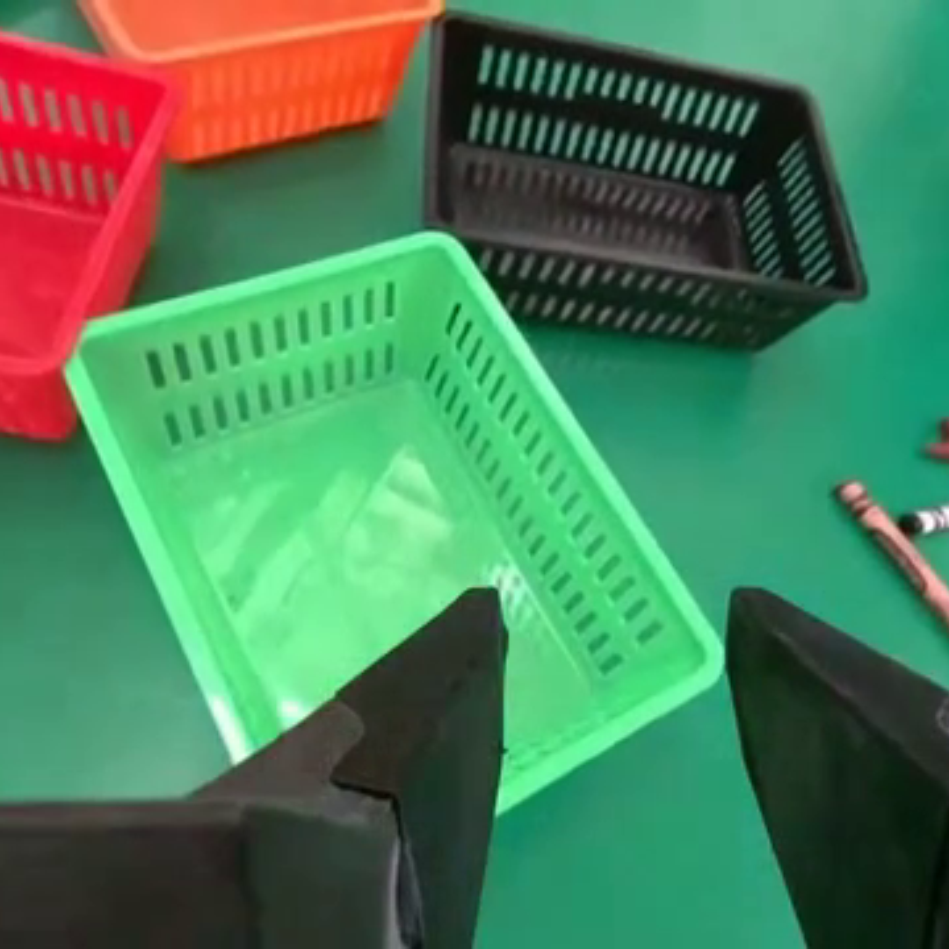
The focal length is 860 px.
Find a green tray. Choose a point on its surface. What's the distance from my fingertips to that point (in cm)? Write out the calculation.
Where the fingertips would meet: at (615, 630), depth ≈ 11.0 cm
Green tray: at (388, 502), depth ≈ 27.1 cm
Forward = object depth − fingertip depth = 27.1 − 11.0 = 16.1 cm
Right of the fingertips ≈ -5.7 cm
Down from the fingertips ≈ -1.2 cm
Distance = √(forward² + right² + down²) = √(16.1² + (-5.7)² + (-1.2)²) = 17.1 cm
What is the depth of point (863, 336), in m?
0.367
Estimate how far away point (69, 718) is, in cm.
22.0
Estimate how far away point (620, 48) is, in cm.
32.6
